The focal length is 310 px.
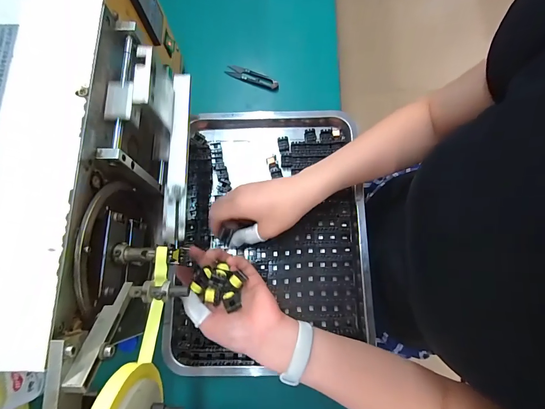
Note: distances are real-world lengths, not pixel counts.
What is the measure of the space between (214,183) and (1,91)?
0.273 m

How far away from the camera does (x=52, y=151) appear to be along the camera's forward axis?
0.256m

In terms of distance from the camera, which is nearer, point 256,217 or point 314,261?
point 256,217

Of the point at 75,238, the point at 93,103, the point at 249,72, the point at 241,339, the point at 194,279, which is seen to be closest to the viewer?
the point at 75,238

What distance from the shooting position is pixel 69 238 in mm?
243

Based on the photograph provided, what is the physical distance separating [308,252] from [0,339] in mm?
348

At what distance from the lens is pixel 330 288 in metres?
0.450

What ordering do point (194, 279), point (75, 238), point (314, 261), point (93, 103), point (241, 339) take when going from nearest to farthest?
point (75, 238) → point (93, 103) → point (241, 339) → point (194, 279) → point (314, 261)

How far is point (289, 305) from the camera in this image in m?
0.447

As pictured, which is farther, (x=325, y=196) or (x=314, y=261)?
(x=314, y=261)

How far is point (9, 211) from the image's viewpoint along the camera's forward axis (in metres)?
0.245

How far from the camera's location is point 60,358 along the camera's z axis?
8.68 inches

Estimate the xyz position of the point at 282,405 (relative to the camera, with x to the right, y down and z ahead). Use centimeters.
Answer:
(1.4, 29.2, 44.8)

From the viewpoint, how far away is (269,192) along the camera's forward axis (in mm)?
378

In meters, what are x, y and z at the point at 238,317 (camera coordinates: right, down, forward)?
(-0.038, 0.127, 0.348)

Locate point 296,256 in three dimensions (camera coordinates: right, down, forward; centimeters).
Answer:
(3.5, 7.8, 46.3)

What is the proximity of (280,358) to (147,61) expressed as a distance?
1.097 feet

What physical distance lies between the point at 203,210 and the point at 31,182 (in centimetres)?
24.9

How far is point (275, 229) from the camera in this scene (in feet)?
1.258

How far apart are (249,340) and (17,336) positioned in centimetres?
20.0

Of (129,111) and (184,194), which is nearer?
(129,111)

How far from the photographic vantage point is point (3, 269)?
234mm

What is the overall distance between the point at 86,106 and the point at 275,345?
297 mm
